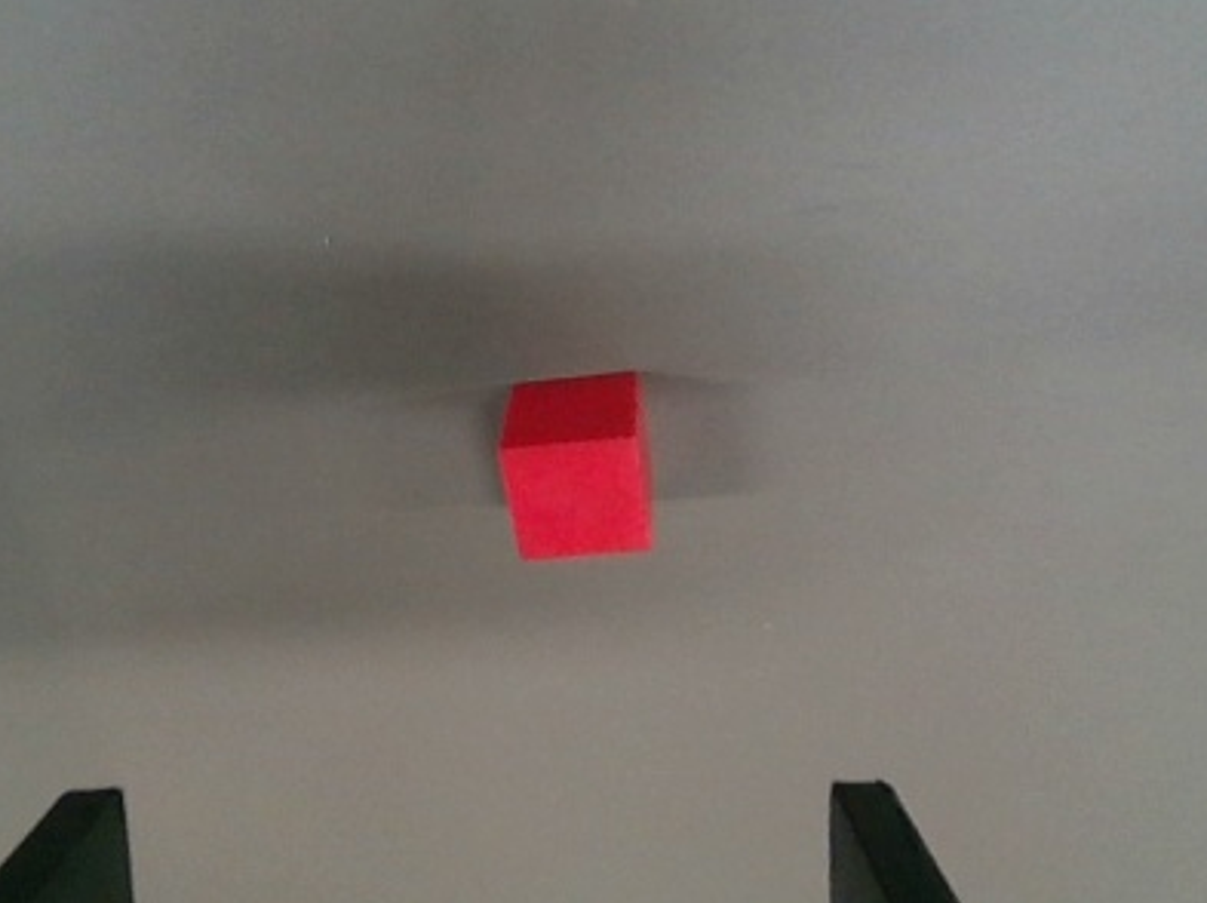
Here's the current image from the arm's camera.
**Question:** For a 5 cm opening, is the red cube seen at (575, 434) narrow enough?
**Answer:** Yes

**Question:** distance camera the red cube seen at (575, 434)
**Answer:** It's 30.2 cm away.

